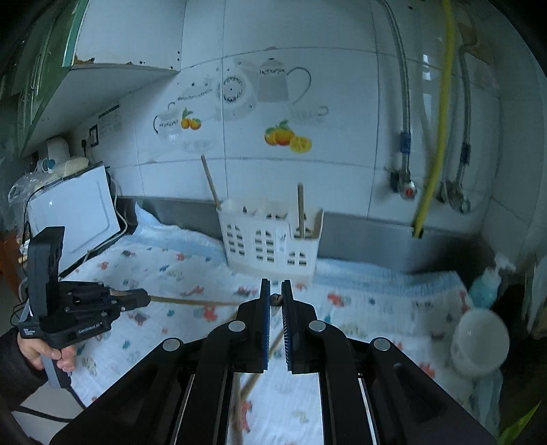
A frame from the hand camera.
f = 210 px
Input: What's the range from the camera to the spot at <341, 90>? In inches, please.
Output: 12.6
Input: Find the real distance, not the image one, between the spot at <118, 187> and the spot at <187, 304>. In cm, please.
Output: 58.1
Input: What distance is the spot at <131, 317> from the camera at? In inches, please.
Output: 12.3
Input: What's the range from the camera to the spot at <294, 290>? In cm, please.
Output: 39.5
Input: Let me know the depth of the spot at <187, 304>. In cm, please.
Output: 35.6
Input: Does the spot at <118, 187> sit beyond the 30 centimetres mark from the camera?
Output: Yes.
